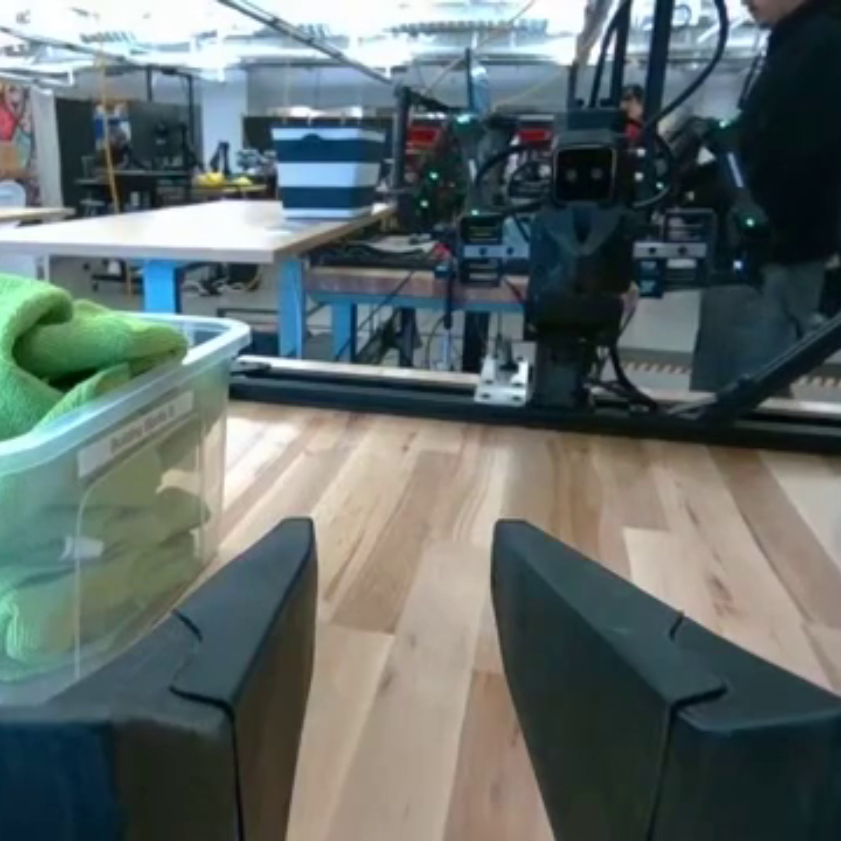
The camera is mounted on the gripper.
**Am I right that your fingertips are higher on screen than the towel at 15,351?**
No.

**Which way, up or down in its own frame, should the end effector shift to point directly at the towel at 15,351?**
Down.

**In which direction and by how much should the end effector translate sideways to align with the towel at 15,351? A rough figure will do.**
16 centimeters to the left.

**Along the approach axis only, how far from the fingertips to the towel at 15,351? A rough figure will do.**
23 centimeters.

